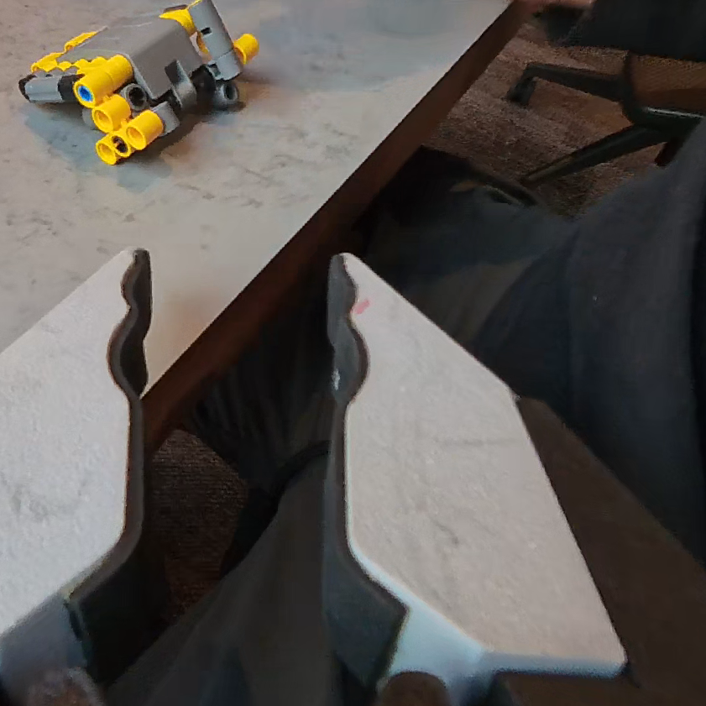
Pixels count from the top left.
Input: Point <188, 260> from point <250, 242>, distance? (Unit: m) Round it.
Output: Approximately 0.02 m.
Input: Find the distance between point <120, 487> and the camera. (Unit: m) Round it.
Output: 0.08 m.
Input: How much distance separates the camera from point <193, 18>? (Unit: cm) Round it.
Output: Point <193, 18> sits about 19 cm away.
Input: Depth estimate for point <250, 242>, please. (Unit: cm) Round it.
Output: It's roughly 18 cm from the lens.
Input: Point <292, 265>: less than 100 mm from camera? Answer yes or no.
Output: no
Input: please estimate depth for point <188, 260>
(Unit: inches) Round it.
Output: It's about 7 in away.
